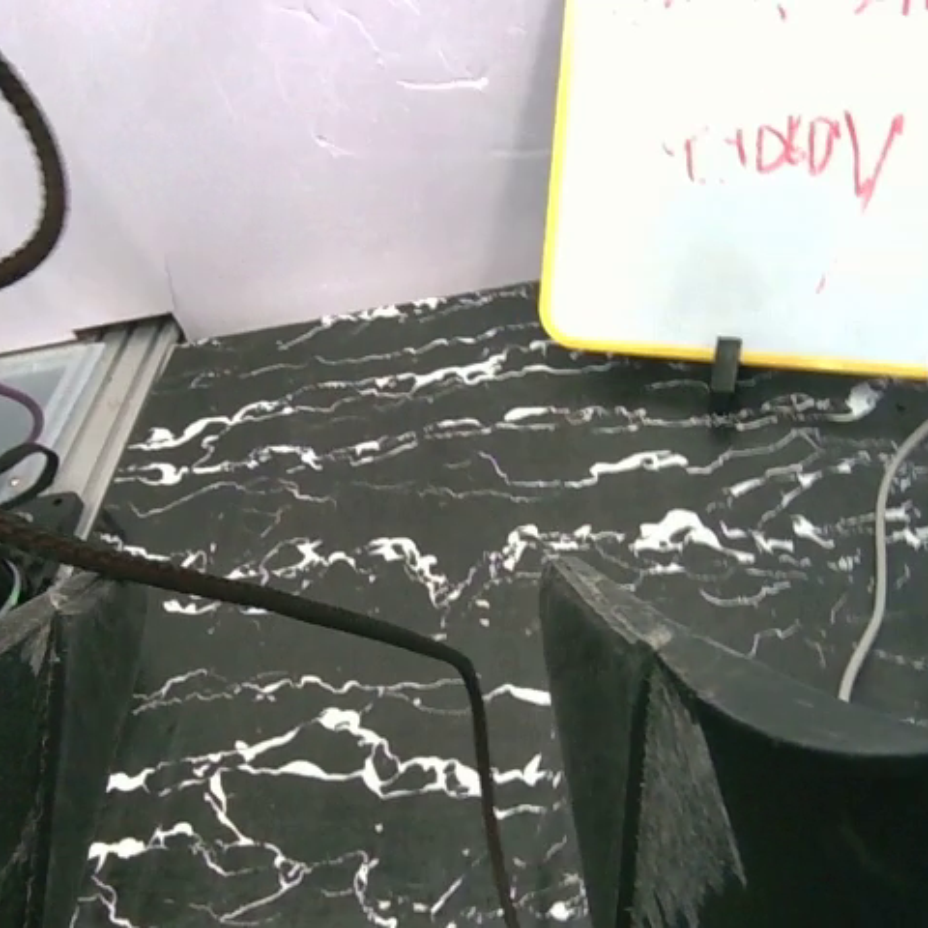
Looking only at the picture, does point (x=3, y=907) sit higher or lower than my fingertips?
In the picture, point (x=3, y=907) appears lower than the fingertips.

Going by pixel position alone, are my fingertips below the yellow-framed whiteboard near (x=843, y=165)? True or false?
True.

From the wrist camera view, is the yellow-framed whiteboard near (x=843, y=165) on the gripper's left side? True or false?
false

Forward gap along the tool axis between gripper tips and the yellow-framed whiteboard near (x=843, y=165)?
Close to 12.6 inches.

